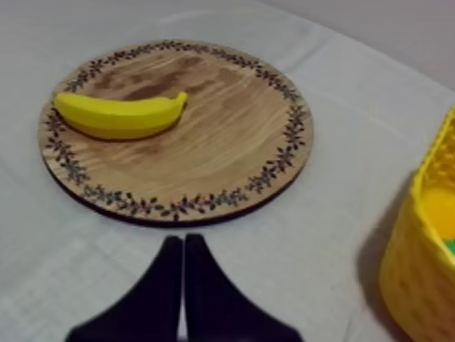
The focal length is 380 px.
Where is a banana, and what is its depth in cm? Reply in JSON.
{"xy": [108, 118], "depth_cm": 35.8}
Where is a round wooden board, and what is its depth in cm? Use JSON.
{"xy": [184, 177], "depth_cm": 34.2}
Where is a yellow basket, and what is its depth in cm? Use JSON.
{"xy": [444, 309], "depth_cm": 19.2}
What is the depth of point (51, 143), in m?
0.36
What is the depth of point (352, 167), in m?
0.37
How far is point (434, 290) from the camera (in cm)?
19.6
